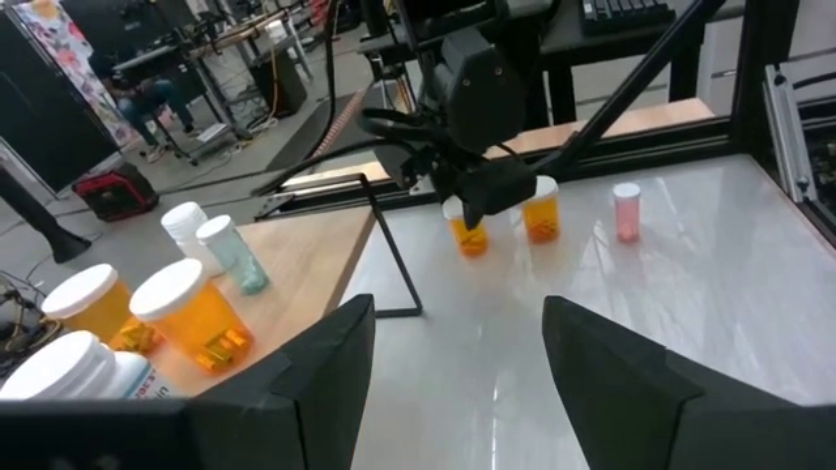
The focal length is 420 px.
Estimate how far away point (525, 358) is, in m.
0.391
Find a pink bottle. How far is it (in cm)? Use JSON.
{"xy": [625, 191], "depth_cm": 43.7}
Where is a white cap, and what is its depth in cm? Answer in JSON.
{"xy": [82, 289], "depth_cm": 28.3}
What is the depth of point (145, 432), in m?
0.035
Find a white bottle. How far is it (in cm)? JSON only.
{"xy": [184, 219], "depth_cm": 34.5}
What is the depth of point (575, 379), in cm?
8.8
